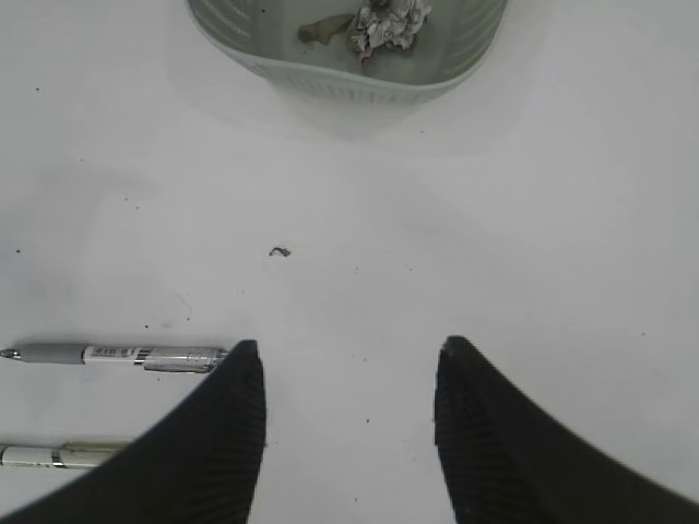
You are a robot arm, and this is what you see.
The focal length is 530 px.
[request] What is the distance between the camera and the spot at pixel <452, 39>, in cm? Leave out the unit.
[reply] 33
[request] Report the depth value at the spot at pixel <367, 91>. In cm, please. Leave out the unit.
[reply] 27
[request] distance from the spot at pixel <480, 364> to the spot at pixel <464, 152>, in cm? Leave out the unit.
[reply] 25
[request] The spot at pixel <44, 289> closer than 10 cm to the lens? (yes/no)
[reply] no
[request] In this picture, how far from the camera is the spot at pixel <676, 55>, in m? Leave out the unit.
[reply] 0.33
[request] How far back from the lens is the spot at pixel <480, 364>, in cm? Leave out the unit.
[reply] 10
